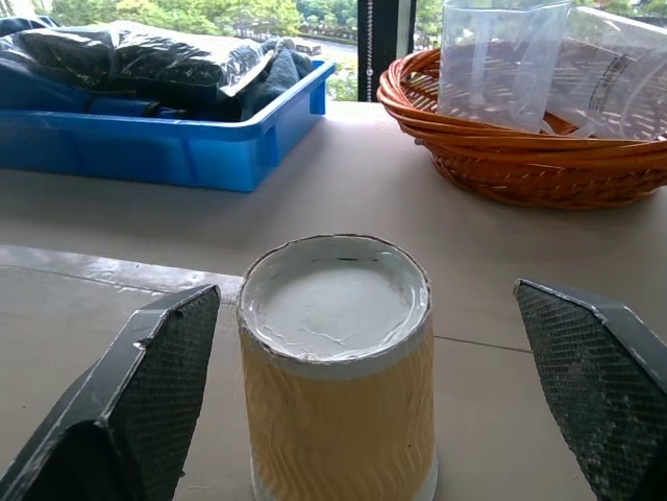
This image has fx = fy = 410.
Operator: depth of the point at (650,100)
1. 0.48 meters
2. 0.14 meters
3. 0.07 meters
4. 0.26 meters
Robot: 4
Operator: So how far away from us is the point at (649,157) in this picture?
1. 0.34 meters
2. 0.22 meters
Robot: 2
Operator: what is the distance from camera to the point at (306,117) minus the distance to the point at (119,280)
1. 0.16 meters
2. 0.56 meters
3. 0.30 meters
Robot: 1
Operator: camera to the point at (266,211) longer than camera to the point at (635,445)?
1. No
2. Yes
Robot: 2
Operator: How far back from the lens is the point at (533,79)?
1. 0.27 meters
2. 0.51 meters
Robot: 1
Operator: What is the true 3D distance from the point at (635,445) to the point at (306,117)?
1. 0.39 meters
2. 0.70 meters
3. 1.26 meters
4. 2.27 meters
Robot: 1
